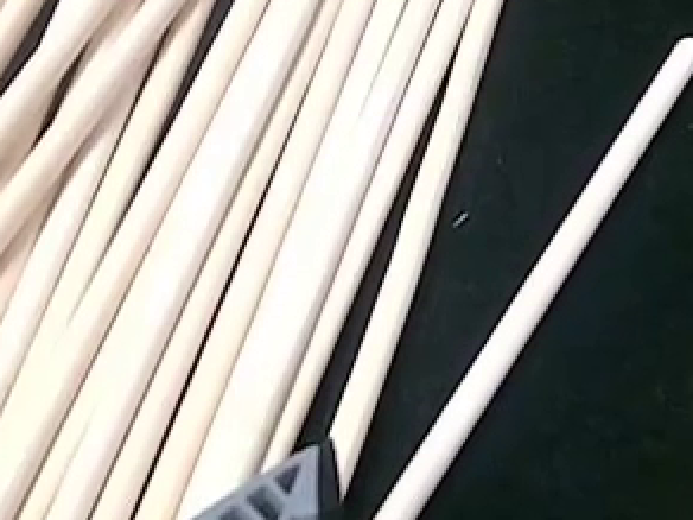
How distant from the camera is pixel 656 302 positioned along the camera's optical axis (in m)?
0.188

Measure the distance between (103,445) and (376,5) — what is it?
0.094 m

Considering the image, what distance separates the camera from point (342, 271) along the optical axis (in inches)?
7.19

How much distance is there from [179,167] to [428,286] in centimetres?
4.8

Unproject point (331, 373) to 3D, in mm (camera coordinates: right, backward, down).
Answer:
(-3, -179, 19)

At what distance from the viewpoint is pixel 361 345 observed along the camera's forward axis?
0.584 ft

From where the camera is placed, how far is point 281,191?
188 mm

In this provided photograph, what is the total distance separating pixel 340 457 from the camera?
0.558 ft

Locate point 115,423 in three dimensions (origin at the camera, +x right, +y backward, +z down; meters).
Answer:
(-0.036, -0.170, 0.026)

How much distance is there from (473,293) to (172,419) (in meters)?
0.055

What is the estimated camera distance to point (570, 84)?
0.665 ft

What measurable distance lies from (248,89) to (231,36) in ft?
0.038

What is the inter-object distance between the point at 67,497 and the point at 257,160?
0.065 m

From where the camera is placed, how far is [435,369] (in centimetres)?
18.0

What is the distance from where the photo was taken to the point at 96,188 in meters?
0.187

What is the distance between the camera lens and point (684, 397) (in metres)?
0.182

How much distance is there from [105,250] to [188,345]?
0.071ft

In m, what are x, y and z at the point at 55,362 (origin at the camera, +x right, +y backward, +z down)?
(-0.046, -0.173, 0.016)
